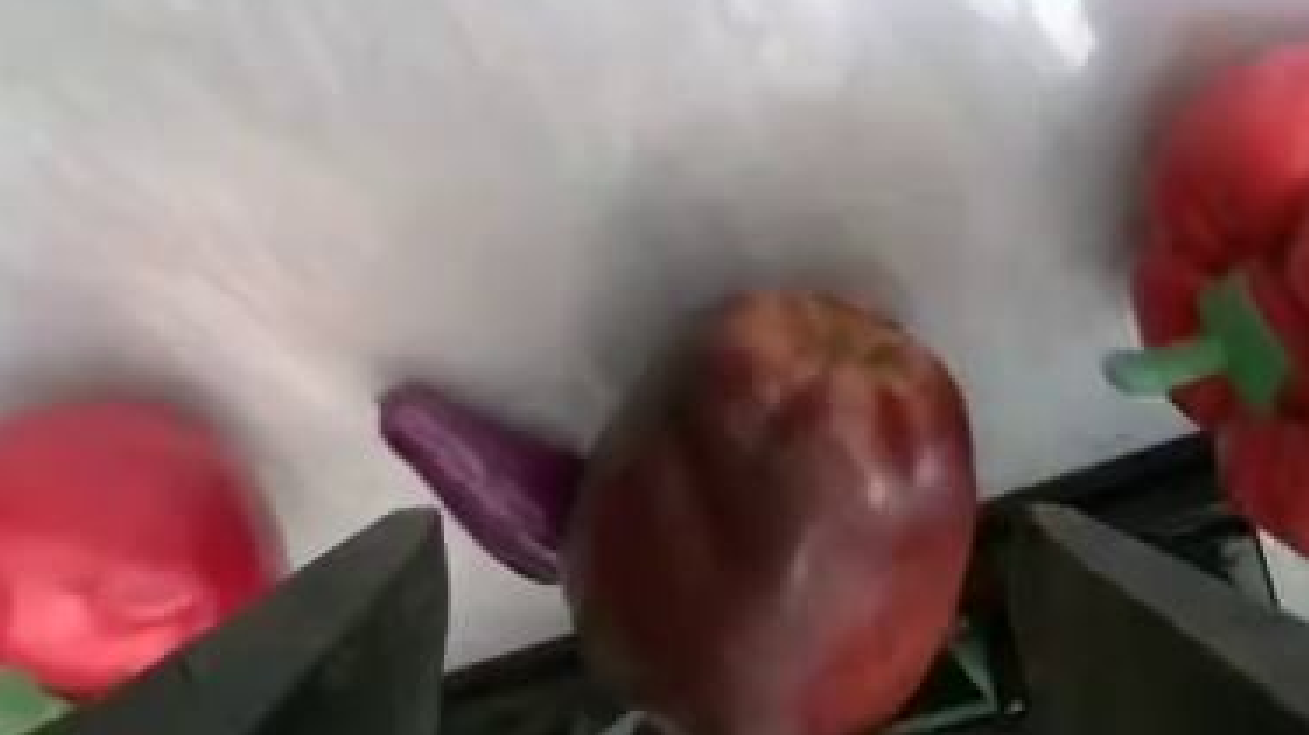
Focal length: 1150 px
For someone facing the camera, would it be right to tell them the strawberry seen at column 61, row 554 is on their right compared to the dark red apple? Answer: yes
Explaining to a person looking back at the camera: is the dark red apple on their left or right relative to the strawberry seen at column 61, row 554? Answer: left
